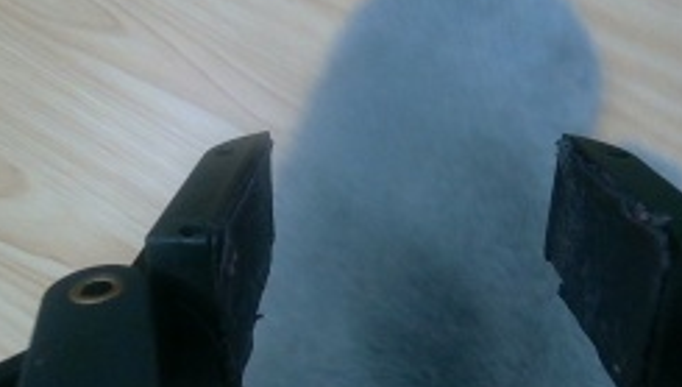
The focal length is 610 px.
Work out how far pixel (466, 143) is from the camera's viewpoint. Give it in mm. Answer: The camera is 181 millimeters from pixel (466, 143).
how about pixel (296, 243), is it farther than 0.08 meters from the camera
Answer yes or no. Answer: Yes
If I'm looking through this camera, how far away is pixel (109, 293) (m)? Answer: Estimated at 0.068 meters.
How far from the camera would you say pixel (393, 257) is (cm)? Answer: Approximately 16.5 centimeters.
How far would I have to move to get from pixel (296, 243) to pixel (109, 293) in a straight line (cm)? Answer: That's roughly 10.5 centimeters.
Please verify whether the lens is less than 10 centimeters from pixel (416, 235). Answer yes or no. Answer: No
